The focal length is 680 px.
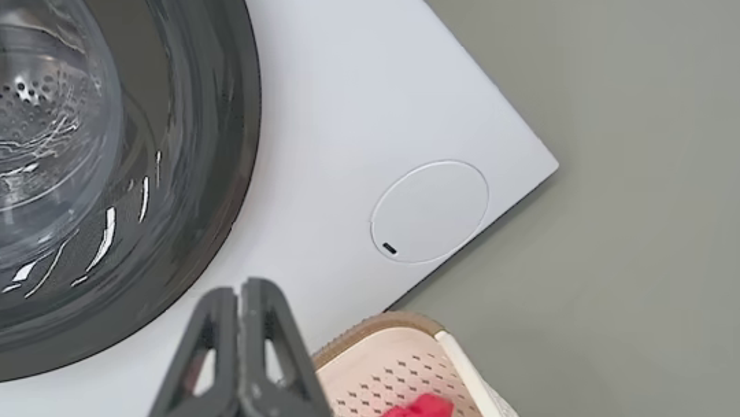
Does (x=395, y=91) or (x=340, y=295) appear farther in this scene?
(x=340, y=295)

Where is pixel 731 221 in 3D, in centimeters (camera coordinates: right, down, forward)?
(27.7, 1.1, 59.0)

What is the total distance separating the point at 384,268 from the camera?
0.70 m

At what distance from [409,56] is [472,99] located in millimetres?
79

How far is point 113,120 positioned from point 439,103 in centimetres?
28.1

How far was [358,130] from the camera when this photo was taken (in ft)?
1.98

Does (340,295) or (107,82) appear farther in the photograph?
(340,295)

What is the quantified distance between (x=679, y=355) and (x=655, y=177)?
0.568 ft

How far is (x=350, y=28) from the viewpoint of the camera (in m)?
0.55

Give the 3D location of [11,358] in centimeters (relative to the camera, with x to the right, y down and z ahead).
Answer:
(-33.6, 14.1, 58.1)

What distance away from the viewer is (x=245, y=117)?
1.765 feet

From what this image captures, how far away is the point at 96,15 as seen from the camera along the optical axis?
47.4 centimetres

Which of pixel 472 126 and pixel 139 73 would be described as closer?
pixel 139 73

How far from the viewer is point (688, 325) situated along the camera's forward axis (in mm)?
563

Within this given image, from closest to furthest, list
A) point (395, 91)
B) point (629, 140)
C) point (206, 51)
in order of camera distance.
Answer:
1. point (206, 51)
2. point (395, 91)
3. point (629, 140)

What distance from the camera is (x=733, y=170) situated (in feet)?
2.01

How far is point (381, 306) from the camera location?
73.2 cm

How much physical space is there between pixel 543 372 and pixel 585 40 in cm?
38.8

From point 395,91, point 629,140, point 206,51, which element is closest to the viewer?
point 206,51

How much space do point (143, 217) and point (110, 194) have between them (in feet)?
0.11

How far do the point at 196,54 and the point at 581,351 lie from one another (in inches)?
15.70

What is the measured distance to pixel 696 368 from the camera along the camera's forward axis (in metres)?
0.54

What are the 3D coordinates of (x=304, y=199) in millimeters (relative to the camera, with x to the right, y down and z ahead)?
(-61, -9, 623)
